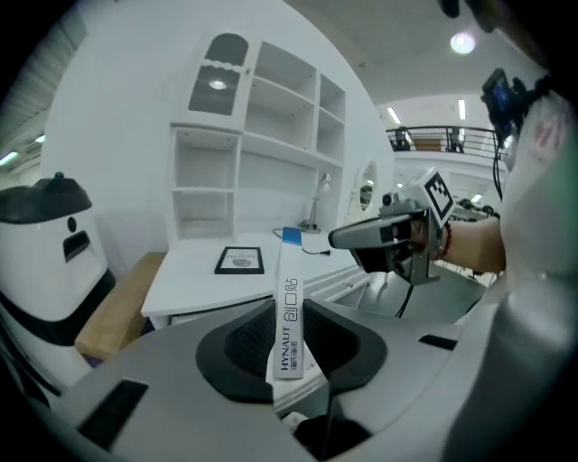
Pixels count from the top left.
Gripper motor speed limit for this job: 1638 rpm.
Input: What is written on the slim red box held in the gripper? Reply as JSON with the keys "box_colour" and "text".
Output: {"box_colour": "white with a blue end, not red", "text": "HYNAUT 创口贴"}
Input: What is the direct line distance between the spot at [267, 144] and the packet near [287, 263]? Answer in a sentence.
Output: A straight line from the spot at [267, 144] to the packet near [287, 263] would be 68.2 cm long.
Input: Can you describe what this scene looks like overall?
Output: A gripper with dark pads holds a slim white box with a blue end in the foreground. Behind it is a white desk with open shelves, a lamp and a dark-framed item lying on the desktop. On the right, a person's arm is holding another gripper device, and a railing is visible on an upper level in the background.
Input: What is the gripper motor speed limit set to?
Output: 1638 rpm
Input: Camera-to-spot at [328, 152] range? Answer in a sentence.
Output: The range from the camera to the spot at [328, 152] is 91.1 cm.
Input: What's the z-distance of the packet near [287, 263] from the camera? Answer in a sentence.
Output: The photo places the packet near [287, 263] at a depth of 12.4 cm.
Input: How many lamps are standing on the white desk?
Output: There is one lamp on the desk.
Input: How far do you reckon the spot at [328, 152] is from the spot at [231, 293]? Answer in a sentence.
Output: The Euclidean distance from the spot at [328, 152] to the spot at [231, 293] measures 106.1 cm.
